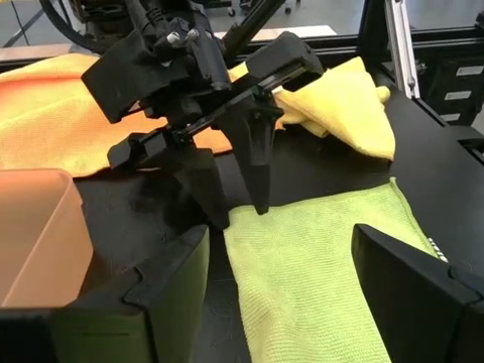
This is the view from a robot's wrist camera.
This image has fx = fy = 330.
To aim the TCP right at the green cloth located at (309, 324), is that up or down in the image?
[A] down [B] up

A

Give me the in-plane correction for aiming the gripper at the towel located at (26, 122).
[A] right 0.23 metres, up 0.01 metres [B] left 0.23 metres, up 0.01 metres

B

How far does the hand have to reach forward to get level with the green cloth?
[A] 0.06 metres [B] 0.04 metres

A

Do you need to move left to be aligned with the green cloth?
[A] Yes [B] No

B

